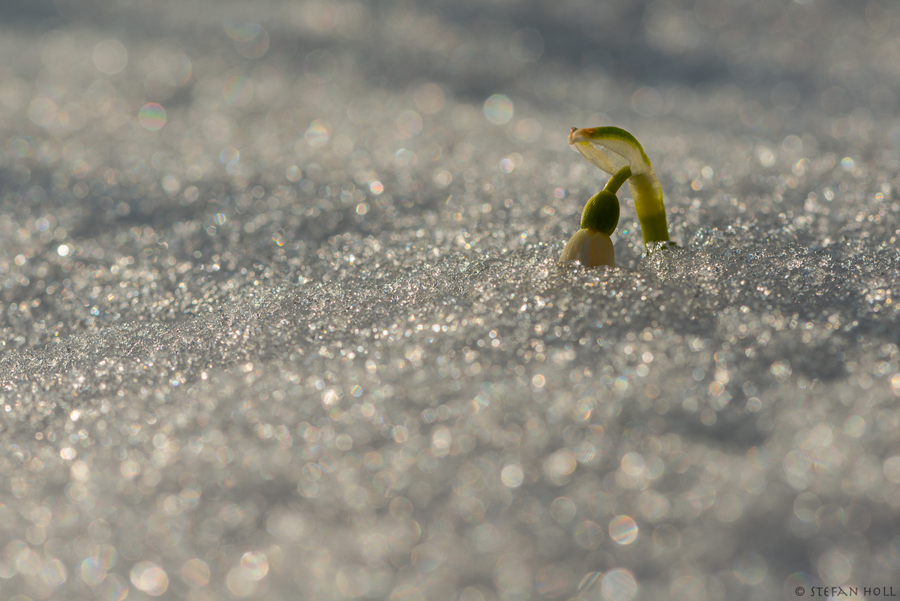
distance from camera to the snowdrop sprout @ (640, 176): 0.186 m
the point at (74, 264) depth: 0.208 m
camera-nearest of the yellow tip of flower and the point at (719, 515): the point at (719, 515)
the point at (338, 215) distance to camera: 0.221 m
camera depth of the point at (134, 401): 0.160 m
est. distance the point at (74, 264) to the yellow tip of flower @ (589, 249): 0.104 m
Euclidean the snowdrop sprout @ (640, 176)–the point at (719, 515): 0.071 m
